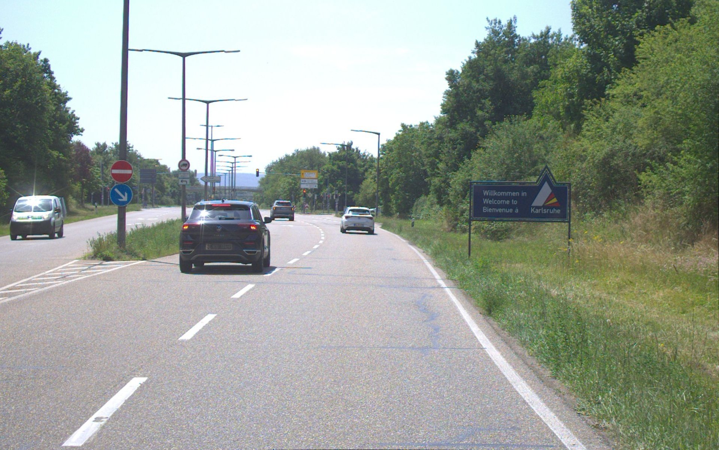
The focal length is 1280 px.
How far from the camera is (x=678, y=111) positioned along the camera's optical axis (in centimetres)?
4086

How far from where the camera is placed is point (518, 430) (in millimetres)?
8658

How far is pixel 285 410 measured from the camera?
937cm

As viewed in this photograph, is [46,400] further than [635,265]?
No

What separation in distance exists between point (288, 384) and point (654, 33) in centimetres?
4302

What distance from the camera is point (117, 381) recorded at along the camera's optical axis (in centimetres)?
1084

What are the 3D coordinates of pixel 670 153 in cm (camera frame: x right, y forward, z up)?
(1070, 4376, 225)

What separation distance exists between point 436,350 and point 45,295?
29.8ft

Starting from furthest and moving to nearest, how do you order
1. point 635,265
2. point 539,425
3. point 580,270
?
point 580,270
point 635,265
point 539,425

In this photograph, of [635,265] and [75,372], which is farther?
[635,265]

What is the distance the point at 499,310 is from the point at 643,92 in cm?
3187

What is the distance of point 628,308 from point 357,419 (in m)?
11.2

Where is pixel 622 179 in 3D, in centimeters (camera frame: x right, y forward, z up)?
(973, 4702, 148)

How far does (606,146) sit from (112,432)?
3973cm

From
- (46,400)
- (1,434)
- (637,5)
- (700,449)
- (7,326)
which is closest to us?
(700,449)

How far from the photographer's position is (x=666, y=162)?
146ft

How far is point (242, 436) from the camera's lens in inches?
327

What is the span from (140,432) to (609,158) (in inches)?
1515

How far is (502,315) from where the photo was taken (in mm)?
17166

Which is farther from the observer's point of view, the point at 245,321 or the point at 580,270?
the point at 580,270

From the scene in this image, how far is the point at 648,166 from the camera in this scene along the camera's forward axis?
45.5m

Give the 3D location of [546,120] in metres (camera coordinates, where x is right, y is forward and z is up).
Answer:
(10.98, 74.57, 5.78)

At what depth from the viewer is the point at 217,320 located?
16.1 m
